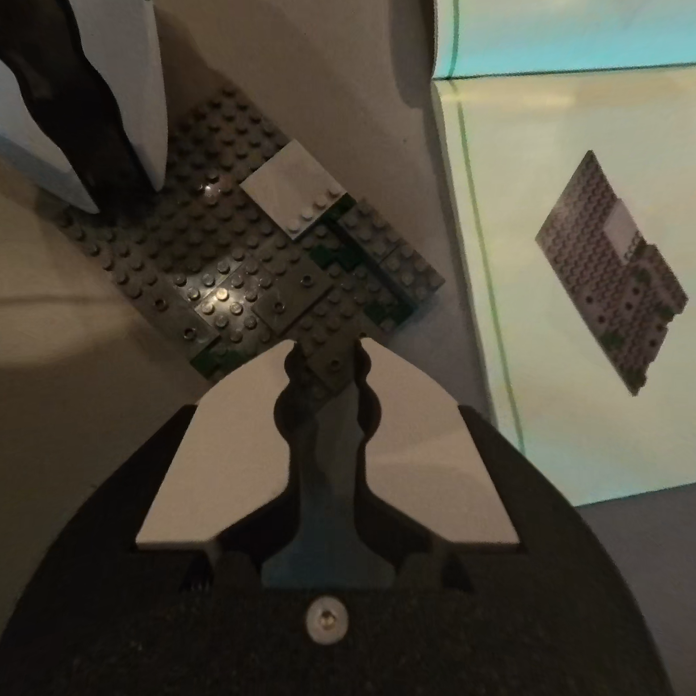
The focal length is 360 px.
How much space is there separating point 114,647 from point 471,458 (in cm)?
6.9

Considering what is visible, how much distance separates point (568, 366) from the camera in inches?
6.52

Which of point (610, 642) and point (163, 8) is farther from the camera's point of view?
point (163, 8)

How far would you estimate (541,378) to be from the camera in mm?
163

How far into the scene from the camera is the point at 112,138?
0.495 feet

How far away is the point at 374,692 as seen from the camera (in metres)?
0.041

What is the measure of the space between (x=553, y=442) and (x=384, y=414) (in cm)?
10.7

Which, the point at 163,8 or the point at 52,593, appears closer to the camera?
the point at 52,593

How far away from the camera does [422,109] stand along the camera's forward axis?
17.8 centimetres

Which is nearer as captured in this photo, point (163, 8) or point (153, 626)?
point (153, 626)

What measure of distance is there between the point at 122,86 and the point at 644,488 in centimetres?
25.5

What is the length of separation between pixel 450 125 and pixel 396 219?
4.9cm

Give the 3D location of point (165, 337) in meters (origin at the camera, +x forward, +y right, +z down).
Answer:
(0.143, -0.075, -0.004)

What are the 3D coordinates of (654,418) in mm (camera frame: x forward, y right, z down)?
(169, 137, 33)

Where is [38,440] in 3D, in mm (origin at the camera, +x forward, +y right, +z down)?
(129, -119, 36)

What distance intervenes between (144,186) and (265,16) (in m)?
0.100

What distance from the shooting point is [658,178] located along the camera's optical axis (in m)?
0.187

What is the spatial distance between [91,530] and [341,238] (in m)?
0.131

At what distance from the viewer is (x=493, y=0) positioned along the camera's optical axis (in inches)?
6.66

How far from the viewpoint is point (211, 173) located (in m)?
0.151

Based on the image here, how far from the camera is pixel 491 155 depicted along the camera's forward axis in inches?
6.85
